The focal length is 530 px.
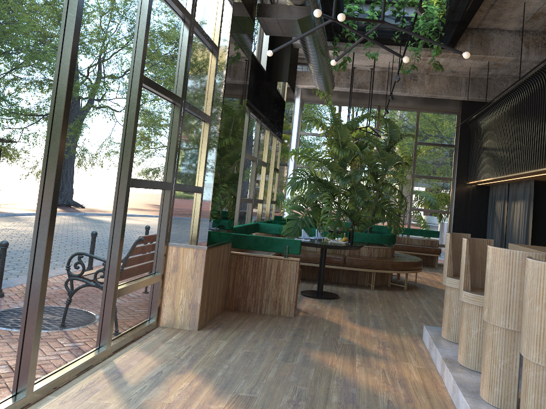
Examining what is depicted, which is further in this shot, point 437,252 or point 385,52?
point 437,252

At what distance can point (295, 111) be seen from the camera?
13.0 m

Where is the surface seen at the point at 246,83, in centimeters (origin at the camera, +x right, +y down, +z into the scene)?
(-31, -137, 595)

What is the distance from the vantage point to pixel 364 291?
26.5 feet

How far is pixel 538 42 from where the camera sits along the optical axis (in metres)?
8.35

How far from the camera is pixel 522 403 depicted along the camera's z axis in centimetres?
263

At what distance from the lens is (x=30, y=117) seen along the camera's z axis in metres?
2.96

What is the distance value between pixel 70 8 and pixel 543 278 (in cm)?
299

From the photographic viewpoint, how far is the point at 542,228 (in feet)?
30.3

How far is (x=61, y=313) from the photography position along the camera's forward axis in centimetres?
356

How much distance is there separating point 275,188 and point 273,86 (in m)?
1.76

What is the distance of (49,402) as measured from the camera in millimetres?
3278

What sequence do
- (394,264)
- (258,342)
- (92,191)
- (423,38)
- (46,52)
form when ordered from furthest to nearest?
(394,264), (258,342), (423,38), (92,191), (46,52)

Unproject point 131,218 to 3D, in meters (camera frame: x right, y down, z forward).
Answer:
(-1.14, 0.11, 4.43)

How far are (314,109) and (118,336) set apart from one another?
965 centimetres

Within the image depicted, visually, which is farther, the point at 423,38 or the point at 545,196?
the point at 545,196

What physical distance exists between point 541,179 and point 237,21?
6289 mm

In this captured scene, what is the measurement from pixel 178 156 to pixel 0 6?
8.55 feet

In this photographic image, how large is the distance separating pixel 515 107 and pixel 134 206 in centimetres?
711

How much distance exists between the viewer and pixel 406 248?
479 inches

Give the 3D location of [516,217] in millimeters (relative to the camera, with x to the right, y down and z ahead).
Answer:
(4663, 261, 9916)

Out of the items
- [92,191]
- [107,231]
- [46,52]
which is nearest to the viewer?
[46,52]

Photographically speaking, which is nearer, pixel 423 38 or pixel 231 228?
pixel 423 38
